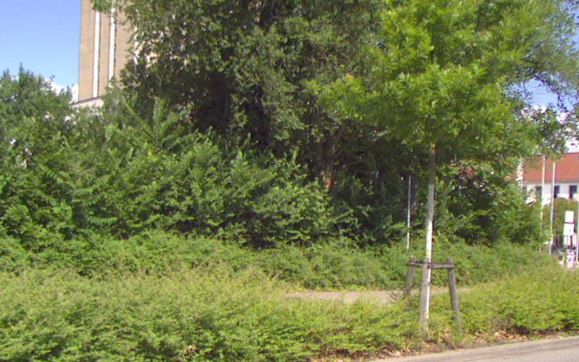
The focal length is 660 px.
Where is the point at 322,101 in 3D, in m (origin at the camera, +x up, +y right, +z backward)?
(1.11, 0.47, -9.96)

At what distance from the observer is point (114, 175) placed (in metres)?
14.3

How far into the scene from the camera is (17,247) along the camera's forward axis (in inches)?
453

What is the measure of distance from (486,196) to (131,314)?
62.9 feet

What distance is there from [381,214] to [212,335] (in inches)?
548

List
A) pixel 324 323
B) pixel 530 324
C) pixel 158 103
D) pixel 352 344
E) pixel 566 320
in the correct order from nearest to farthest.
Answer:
1. pixel 324 323
2. pixel 352 344
3. pixel 530 324
4. pixel 566 320
5. pixel 158 103

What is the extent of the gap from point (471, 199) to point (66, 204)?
53.7ft

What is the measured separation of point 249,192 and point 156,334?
9.97m

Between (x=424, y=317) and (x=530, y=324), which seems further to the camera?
(x=530, y=324)

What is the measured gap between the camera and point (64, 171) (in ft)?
42.7

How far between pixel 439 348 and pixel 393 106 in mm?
3143

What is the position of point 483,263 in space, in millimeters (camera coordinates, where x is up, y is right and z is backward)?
(-2467, 5870, -20860)

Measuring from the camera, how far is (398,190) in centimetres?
2045

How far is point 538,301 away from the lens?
10986 mm

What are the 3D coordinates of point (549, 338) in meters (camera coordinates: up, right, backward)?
(-2.31, 3.90, -10.34)

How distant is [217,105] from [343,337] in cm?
1184

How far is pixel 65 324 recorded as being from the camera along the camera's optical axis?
17.9 feet

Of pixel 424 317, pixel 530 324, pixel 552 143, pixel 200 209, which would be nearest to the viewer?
pixel 424 317

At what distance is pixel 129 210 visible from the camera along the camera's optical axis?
571 inches

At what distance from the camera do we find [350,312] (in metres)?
8.12

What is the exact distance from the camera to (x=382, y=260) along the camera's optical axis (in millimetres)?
18927

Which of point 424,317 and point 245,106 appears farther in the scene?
point 245,106
